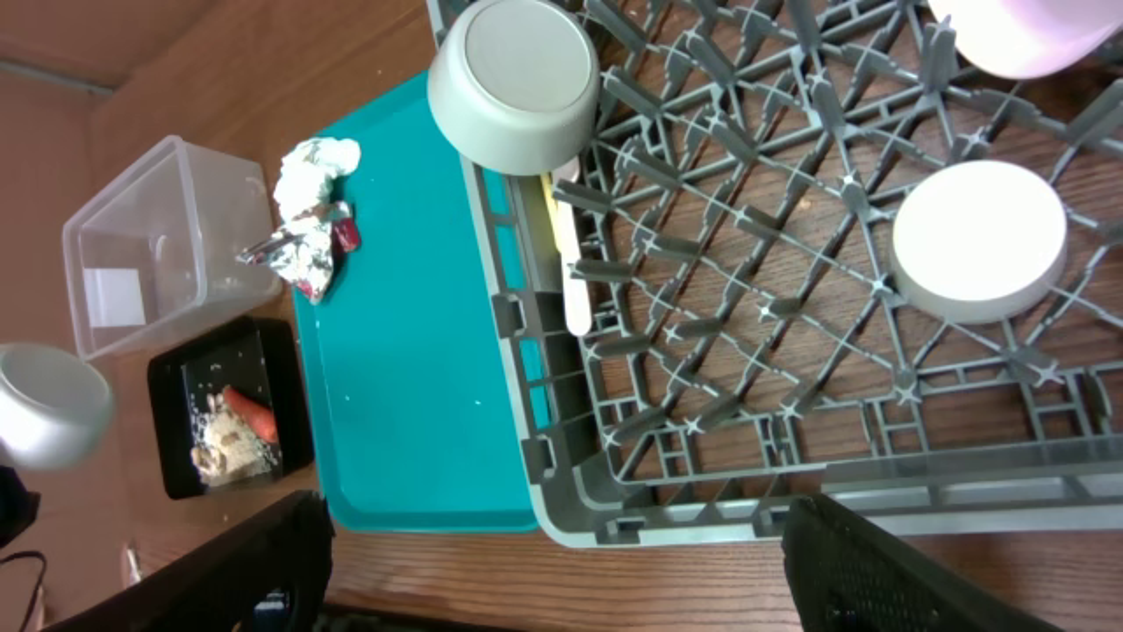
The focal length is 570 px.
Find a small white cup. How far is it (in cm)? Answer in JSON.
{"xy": [516, 69], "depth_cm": 35.0}
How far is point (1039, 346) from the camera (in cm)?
30.0
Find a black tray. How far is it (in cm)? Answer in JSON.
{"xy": [239, 357], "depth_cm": 70.1}
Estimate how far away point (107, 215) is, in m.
0.721
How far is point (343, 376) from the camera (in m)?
0.601
